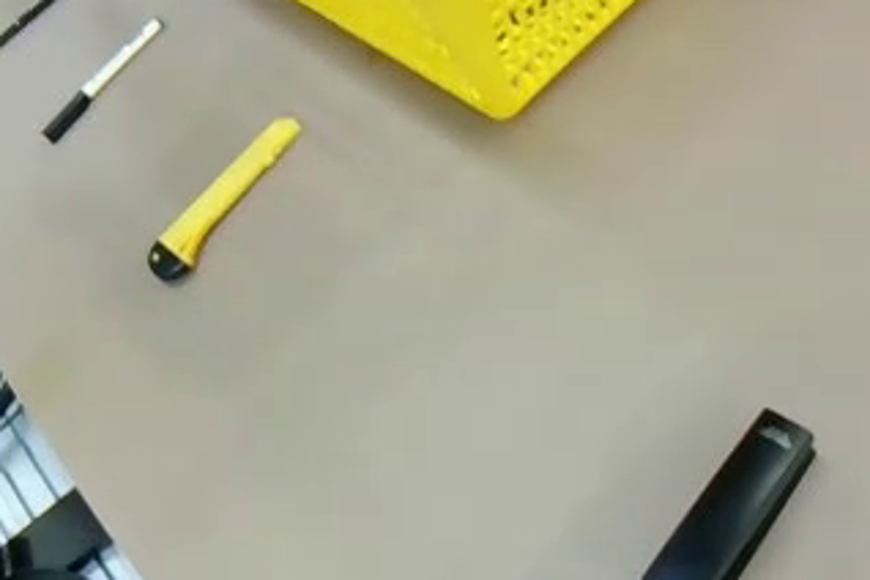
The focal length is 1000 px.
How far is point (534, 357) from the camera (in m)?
0.570
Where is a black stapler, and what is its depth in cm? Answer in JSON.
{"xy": [729, 526], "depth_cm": 43.8}
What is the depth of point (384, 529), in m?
0.574
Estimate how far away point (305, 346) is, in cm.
64.7
